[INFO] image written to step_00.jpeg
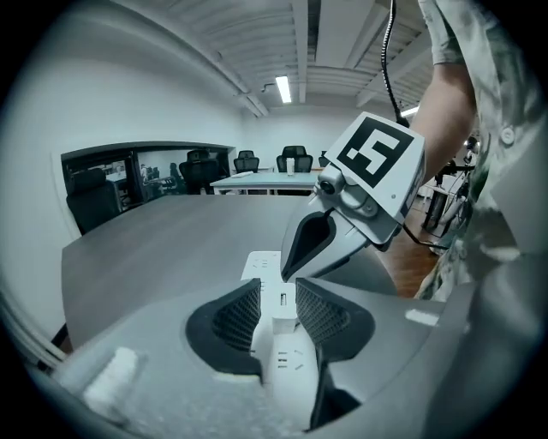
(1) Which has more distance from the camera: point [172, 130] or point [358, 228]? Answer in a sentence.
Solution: The more distant is point [172, 130].
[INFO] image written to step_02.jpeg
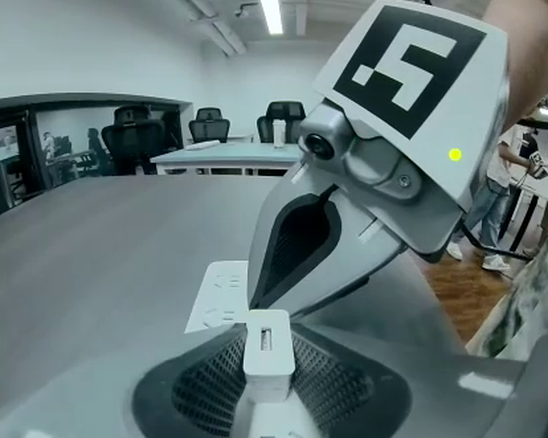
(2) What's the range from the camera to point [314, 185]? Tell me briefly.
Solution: Roughly 5.1 inches from the viewpoint.
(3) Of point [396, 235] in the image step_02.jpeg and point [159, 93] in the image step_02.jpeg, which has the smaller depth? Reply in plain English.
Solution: Point [396, 235] in the image step_02.jpeg, by the look of it.
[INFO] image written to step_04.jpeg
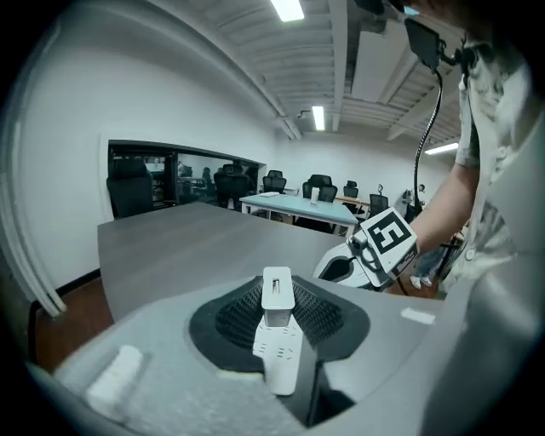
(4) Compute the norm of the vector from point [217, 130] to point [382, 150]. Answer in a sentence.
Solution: I get 163.9 inches.
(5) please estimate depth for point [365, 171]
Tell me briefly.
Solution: Maybe 122.2 inches.
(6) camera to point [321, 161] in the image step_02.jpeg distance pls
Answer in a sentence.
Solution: Point [321, 161] in the image step_02.jpeg sits about 4.8 inches away.
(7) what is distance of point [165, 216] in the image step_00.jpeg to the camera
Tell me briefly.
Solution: 17.7 inches, roughly.
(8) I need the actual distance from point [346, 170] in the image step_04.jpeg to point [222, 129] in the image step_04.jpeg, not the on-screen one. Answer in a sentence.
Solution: My estimate is 130.1 inches.
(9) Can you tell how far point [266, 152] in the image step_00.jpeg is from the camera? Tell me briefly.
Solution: Looks like 141.2 inches.
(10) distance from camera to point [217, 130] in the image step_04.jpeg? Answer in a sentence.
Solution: It's 67.2 inches away.
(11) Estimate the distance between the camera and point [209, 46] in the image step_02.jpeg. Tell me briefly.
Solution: Looks like 117.7 inches.
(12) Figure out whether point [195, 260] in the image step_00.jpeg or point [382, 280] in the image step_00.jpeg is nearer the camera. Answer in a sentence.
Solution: That's point [382, 280] in the image step_00.jpeg.
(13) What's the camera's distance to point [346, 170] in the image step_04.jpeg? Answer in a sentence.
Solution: It's 130.4 inches away.
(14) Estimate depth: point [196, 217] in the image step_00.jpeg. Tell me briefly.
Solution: Around 16.7 inches.
